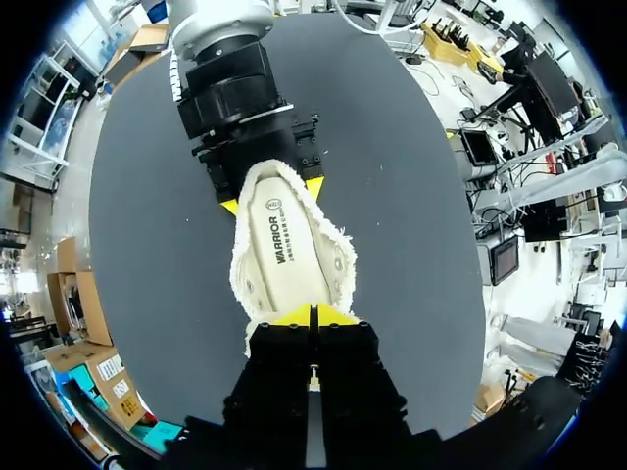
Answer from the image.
what's the real distance the surface at x=449, y=117 to the surface at x=243, y=93
Roughly is fine. Answer in a sentence.
Answer:
The Euclidean distance from the surface at x=449, y=117 to the surface at x=243, y=93 measures 1685 mm.
hey which is further back, the surface at x=360, y=109 or the surface at x=234, y=88
Answer in a sentence.
Answer:
Checking the surface at x=360, y=109 against the surface at x=234, y=88, the farther from the camera turns out to be the surface at x=360, y=109.
Say the depth of the surface at x=449, y=117. Roughly is fine. Answer in a sentence.
Answer:
From the viewpoint of this photo, the surface at x=449, y=117 is 1161 mm away.
I'd like to know which is nearer the camera: the surface at x=337, y=197 or the surface at x=243, y=93. Answer in a sentence.
Answer:
From the camera's viewpoint, the closer of the surface at x=337, y=197 and the surface at x=243, y=93 is the surface at x=243, y=93.
How far away from the viewer does the surface at x=429, y=228 sit? Roughly is fine. Answer in a sentence.
Answer:
The camera is separated from the surface at x=429, y=228 by 255 mm.
